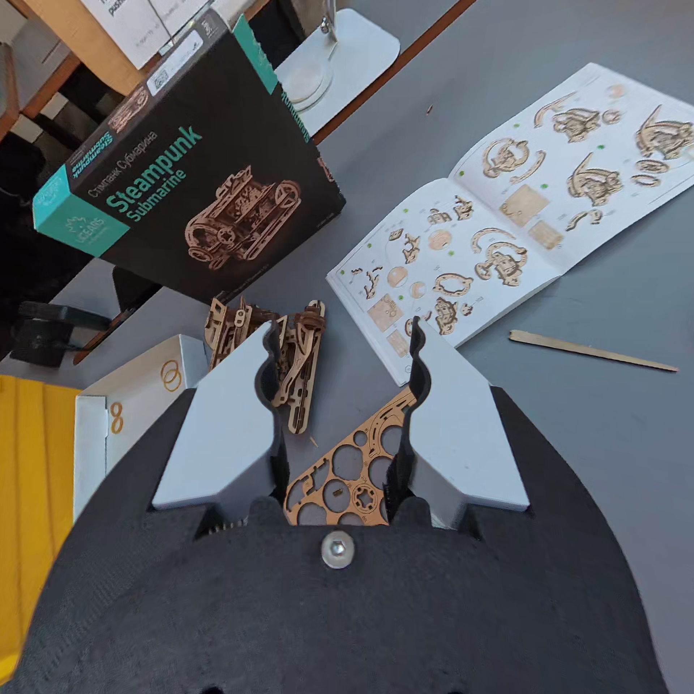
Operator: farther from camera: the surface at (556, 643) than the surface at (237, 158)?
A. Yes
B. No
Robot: B
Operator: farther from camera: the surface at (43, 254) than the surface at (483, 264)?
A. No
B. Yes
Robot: B
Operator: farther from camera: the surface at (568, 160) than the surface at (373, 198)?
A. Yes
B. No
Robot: B
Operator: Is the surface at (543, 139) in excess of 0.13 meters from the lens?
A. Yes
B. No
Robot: A
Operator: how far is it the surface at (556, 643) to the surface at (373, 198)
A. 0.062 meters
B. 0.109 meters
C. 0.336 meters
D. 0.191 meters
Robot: C
